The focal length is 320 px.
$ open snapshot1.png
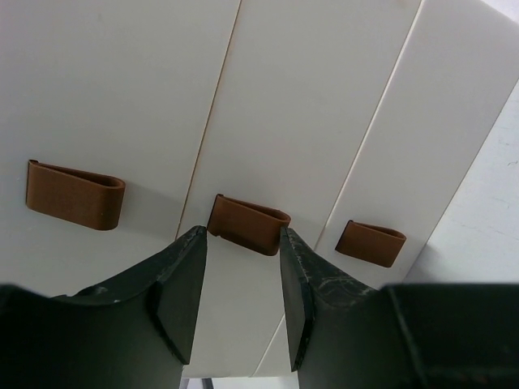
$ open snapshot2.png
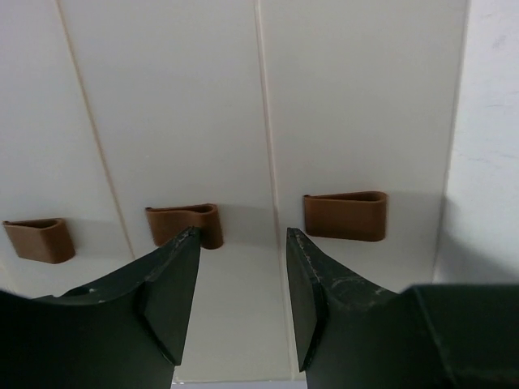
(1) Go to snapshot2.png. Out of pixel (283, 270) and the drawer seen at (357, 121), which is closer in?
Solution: The drawer seen at (357, 121)
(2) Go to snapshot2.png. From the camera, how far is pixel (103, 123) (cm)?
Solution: ~13.9 cm
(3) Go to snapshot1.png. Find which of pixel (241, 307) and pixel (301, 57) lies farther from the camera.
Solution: Pixel (241, 307)
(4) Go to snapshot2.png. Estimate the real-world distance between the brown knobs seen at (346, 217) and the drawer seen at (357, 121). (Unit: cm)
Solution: ~4.1 cm
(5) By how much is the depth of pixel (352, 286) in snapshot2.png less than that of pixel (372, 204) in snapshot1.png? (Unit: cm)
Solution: 9.8 cm
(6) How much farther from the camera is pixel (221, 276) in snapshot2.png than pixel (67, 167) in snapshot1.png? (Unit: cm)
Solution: 4.2 cm
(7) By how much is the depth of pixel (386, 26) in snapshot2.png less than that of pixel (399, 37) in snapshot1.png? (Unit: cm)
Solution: 2.4 cm
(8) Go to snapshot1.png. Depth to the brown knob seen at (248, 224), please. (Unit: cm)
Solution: ~15.1 cm
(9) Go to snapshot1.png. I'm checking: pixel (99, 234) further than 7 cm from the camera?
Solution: Yes
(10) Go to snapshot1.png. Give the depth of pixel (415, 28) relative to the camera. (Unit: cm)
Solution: ~14.1 cm
